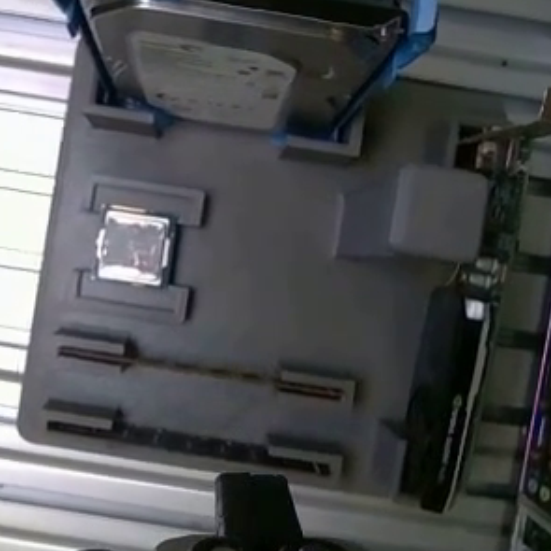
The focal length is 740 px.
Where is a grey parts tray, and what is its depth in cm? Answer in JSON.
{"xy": [269, 353], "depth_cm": 36.6}
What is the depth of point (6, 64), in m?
0.371
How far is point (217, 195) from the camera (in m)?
0.365
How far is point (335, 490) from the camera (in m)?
0.369
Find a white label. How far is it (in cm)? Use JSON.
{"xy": [204, 83], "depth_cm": 29.0}
